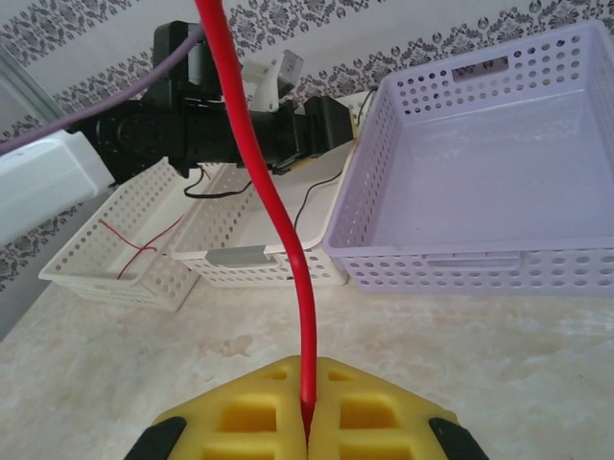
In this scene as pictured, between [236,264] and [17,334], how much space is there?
20.18 inches

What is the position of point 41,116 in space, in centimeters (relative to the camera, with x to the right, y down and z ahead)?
(-56.7, -25.1, 79.6)

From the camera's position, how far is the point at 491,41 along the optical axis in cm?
51.2

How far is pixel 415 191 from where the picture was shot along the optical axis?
46.7 centimetres

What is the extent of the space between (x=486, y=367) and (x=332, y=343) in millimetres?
139

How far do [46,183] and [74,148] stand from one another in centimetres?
3.4

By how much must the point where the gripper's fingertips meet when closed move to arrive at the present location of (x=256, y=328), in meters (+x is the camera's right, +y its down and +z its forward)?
(-0.058, 0.071, 0.332)

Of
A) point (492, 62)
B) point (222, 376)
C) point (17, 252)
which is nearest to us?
point (222, 376)

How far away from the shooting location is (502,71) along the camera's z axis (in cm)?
48.0

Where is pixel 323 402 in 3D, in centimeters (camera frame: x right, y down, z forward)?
(0.3, 3.1, 6.9)

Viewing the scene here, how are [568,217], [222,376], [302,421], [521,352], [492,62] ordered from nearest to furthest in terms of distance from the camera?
[302,421]
[521,352]
[568,217]
[222,376]
[492,62]

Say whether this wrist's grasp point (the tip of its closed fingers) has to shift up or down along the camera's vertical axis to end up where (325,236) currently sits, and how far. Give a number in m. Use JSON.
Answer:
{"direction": "up", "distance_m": 0.033}

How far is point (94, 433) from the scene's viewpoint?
41.8cm

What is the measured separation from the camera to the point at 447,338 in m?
0.325

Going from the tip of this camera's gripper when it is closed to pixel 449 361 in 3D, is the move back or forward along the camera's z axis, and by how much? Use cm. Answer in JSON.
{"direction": "forward", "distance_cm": 21.8}

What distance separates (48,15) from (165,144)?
562mm

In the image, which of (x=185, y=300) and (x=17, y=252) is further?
(x=17, y=252)

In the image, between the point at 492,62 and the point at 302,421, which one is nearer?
the point at 302,421

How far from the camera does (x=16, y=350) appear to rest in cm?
60.9

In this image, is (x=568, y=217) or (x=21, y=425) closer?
(x=568, y=217)

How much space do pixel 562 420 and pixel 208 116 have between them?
14.47 inches

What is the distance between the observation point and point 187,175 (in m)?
0.368

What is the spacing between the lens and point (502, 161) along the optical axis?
44.1 centimetres

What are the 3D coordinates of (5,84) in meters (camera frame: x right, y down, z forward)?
(-0.600, -0.297, 0.743)

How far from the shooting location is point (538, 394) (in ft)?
0.883

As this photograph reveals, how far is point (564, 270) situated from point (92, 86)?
0.842m

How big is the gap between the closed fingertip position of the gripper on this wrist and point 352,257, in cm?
23.9
